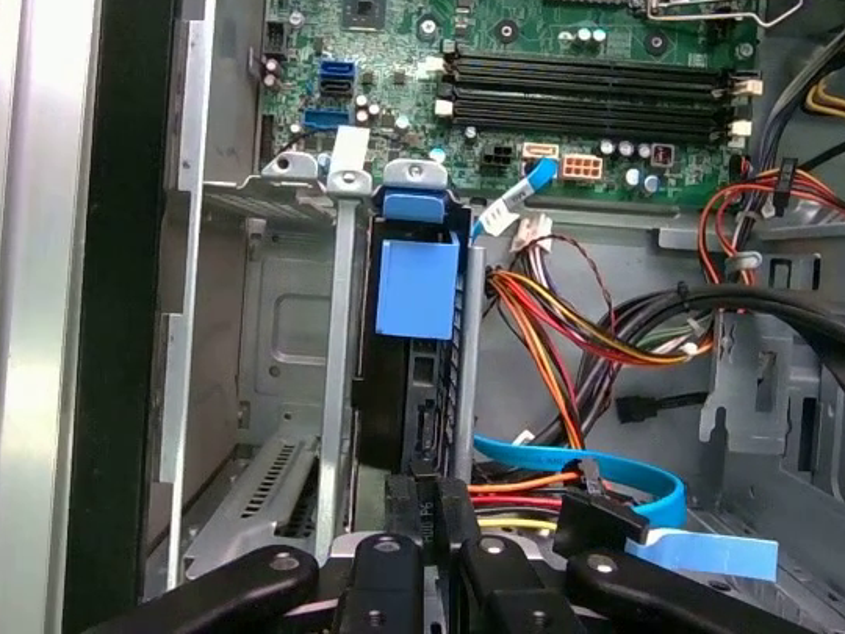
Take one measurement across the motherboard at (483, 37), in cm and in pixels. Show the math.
Physical span ≈ 24.4 cm
Endpoints: (266, 31), (754, 46)
Apparent span = √((754 − 266)² + (46 − 31)²) = 488 px
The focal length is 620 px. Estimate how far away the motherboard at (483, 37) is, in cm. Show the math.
Distance from the camera = focal length × physical span / apparent span = 620 × 24.4 / 488 = 31.0 cm
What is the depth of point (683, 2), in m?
0.298
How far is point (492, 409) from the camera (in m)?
0.327
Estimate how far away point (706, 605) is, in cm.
9.2
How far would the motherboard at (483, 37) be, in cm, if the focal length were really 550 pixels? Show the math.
Distance from the camera = focal length × physical span / apparent span = 550 × 24.4 / 488 = 27.5 cm
